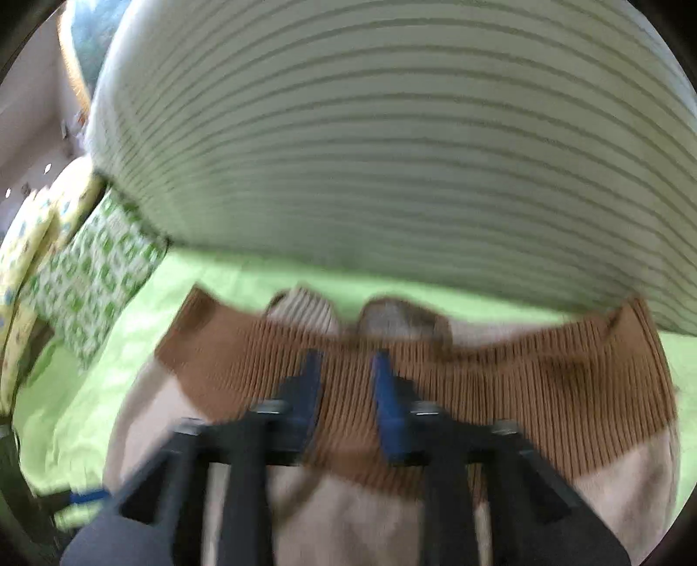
How far away does point (403, 454) sit from the point where this was shot? [inches] Reply in plain English. The camera sees point (403, 454) at a depth of 2.6 in.
Camera distance of point (439, 436)? [inches] Reply in plain English. The z-distance from the camera to point (439, 436) is 2.7 in.
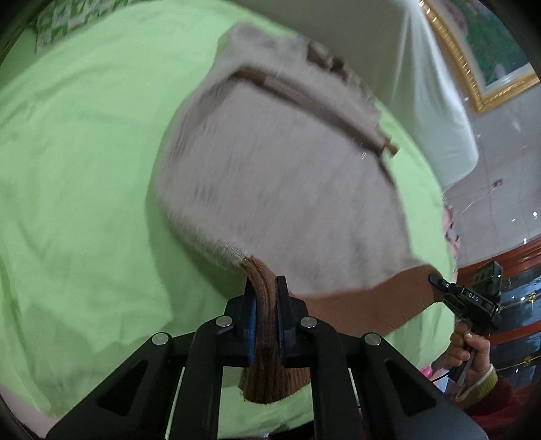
How far away does point (231, 65) sit from the point where this was shot? [inches] Reply in plain English. The camera sees point (231, 65) at a depth of 9.1 in.
Camera distance of point (111, 172)? [inches] Reply in plain English. The z-distance from the camera to point (111, 172) is 5.1 in.
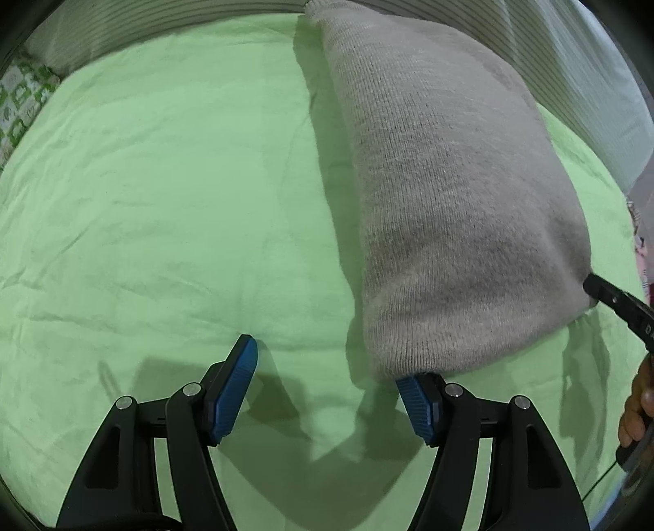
How far away does point (386, 221) sit from the point where this was shot? [inches] Reply in plain English. The camera sees point (386, 221) at a depth of 3.6 in.
Camera distance of point (272, 282)? [inches] Reply in plain English. The z-distance from the camera to point (272, 282) is 4.4 in.
